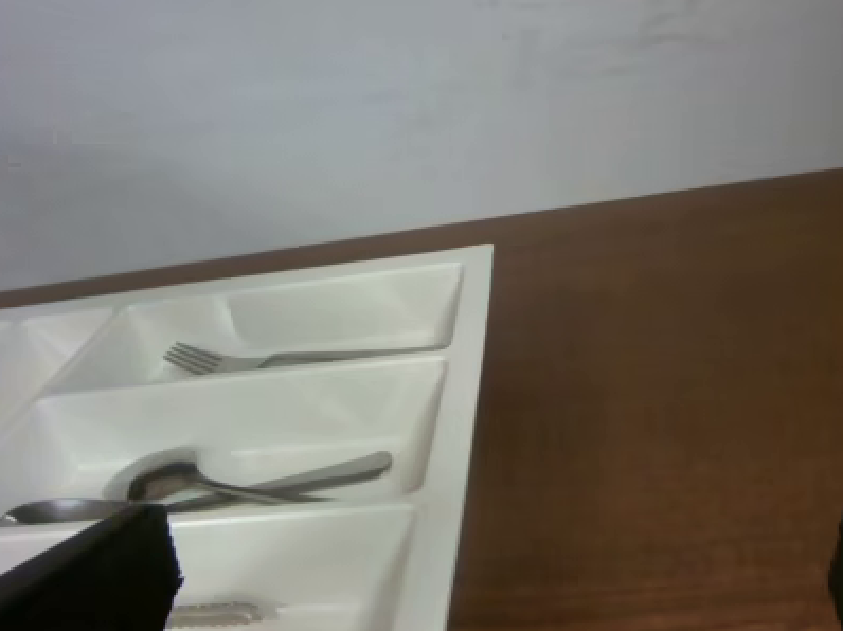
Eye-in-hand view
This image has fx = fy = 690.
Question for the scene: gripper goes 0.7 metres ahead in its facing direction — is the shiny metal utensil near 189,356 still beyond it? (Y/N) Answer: N
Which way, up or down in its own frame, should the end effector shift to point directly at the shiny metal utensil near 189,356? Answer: down
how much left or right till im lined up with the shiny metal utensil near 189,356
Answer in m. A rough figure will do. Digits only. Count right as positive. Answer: -0.22
